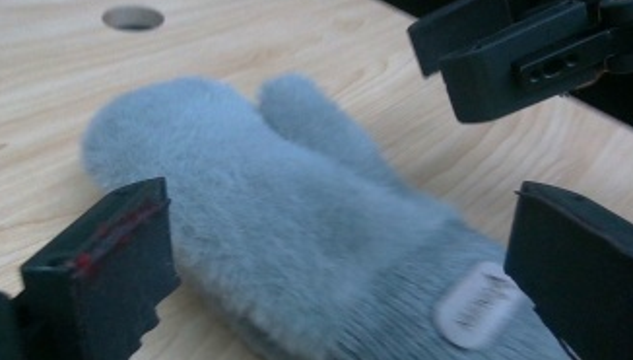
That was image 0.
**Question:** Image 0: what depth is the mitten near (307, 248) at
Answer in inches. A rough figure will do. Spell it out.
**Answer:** six inches

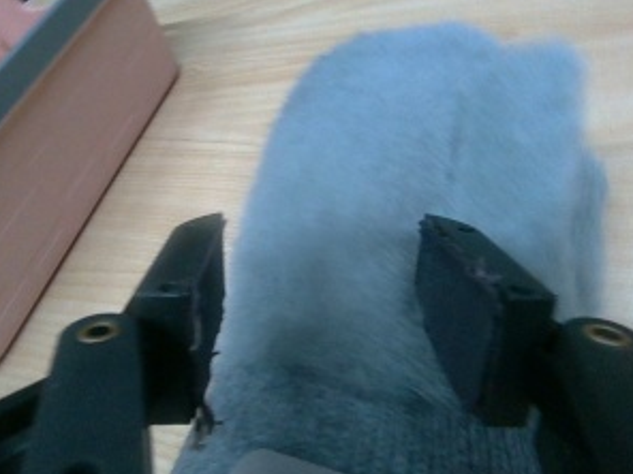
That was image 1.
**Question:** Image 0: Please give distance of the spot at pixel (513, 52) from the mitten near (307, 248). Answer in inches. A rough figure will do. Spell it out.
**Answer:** three inches

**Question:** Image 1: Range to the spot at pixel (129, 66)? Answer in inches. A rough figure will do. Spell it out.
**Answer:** ten inches

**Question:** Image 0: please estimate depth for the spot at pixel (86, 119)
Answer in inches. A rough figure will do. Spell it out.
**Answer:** ten inches

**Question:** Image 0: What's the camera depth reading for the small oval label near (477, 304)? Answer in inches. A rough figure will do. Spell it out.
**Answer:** five inches

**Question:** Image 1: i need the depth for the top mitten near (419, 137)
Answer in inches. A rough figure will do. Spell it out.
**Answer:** five inches

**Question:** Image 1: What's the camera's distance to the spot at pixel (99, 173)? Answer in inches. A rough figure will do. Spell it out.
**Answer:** ten inches

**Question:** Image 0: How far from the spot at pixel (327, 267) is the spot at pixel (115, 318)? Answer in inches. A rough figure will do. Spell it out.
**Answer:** three inches

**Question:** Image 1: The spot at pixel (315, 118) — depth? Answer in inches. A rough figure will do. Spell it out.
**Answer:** six inches

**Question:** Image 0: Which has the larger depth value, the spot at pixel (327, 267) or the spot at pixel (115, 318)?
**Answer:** the spot at pixel (327, 267)

